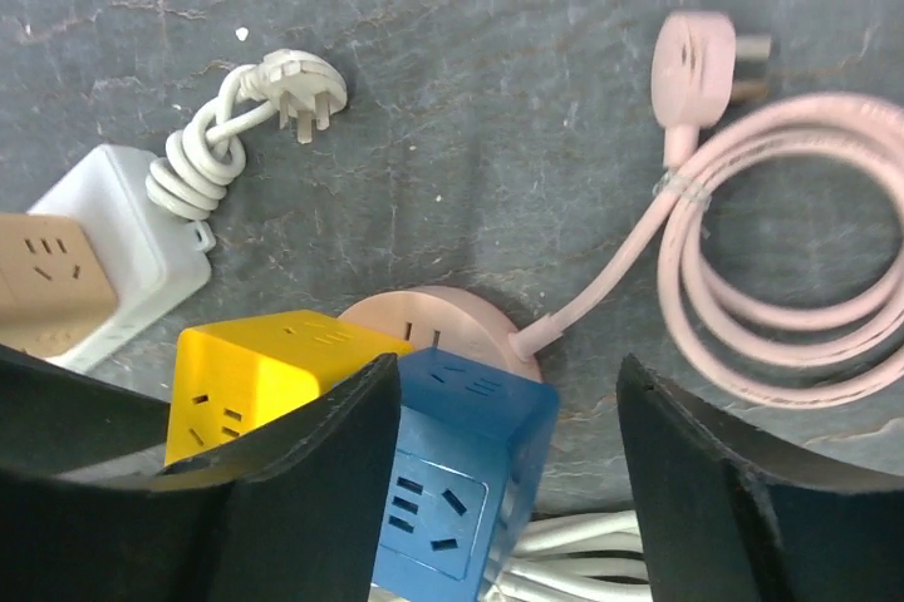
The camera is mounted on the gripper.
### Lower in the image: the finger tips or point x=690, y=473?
point x=690, y=473

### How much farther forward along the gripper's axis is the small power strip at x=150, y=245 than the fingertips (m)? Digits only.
0.103

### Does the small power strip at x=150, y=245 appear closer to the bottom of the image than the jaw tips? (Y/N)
N

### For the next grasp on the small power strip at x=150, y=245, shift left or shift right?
left

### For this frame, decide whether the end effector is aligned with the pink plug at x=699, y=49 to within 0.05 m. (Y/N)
N

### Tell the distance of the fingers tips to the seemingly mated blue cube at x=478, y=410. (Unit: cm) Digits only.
1.9

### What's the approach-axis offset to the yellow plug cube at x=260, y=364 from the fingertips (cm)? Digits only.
1.0

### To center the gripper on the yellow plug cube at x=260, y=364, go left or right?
left

